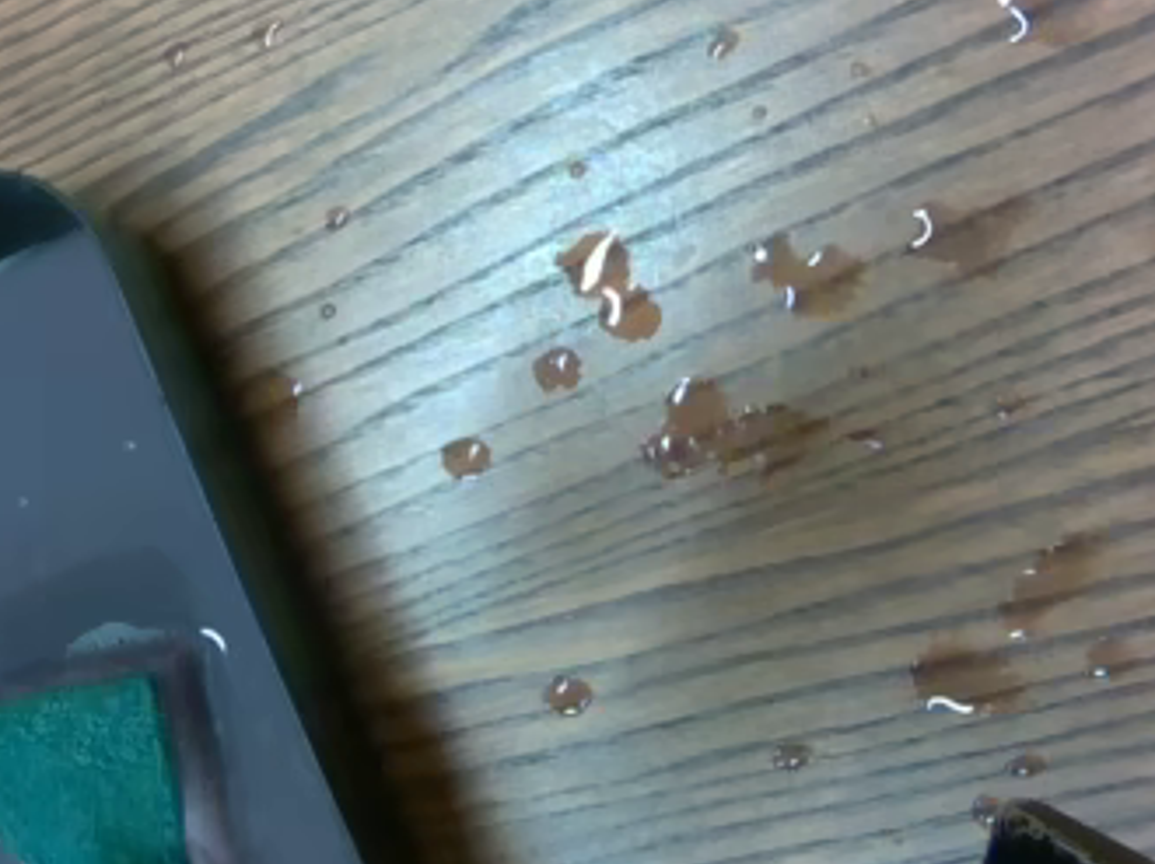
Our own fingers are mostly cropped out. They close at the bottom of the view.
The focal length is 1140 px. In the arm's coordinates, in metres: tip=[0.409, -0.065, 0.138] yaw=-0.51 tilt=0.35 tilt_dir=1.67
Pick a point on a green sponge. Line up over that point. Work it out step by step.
Green sponge: pixel (61, 750)
Where the gripper would land: (573, 517)
Error right in the picture ≈ -0.101 m
Error up in the picture ≈ -0.049 m
Picture right, in the arm's axes = (cos(yaw), sin(yaw)) = (cos(-0.51), sin(-0.51)) = (0.873, -0.488)
Picture up, in the arm's axes = (-sin(yaw), cos(yaw)) = (0.488, 0.873)
Move = error right · picture right + error up · picture up = -0.101 · (0.873, -0.488) + (-0.049) · (0.488, 0.873) = (-0.112, 0.007) m
Goal = tip + move = (0.409, -0.065) + (-0.112, 0.007) = (0.297, -0.058) m
Distance to move = √((-0.112)² + 0.007²) = 0.112 m
Lined up before moving (within 0.02 m)? 0.112 ≥ 0.02, so no
